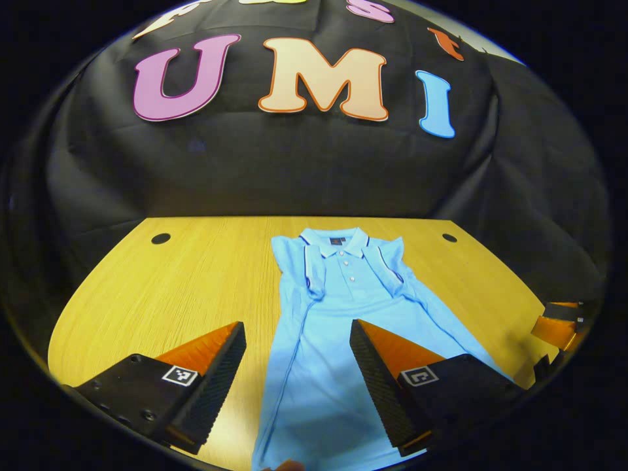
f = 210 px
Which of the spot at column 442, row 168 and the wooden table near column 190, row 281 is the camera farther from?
The spot at column 442, row 168.
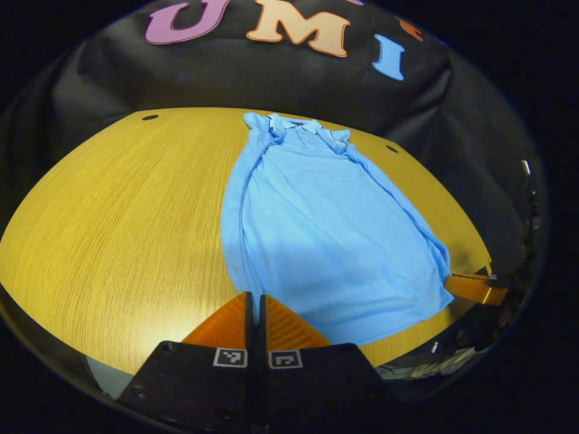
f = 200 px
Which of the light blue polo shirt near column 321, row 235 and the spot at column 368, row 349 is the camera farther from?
The light blue polo shirt near column 321, row 235.
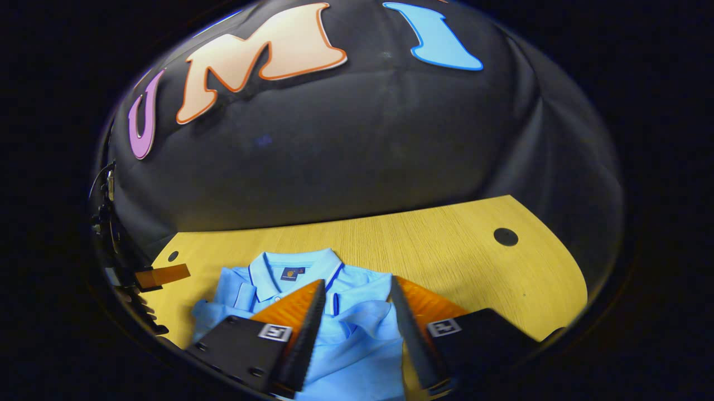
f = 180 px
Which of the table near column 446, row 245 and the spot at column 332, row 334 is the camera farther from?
The table near column 446, row 245.
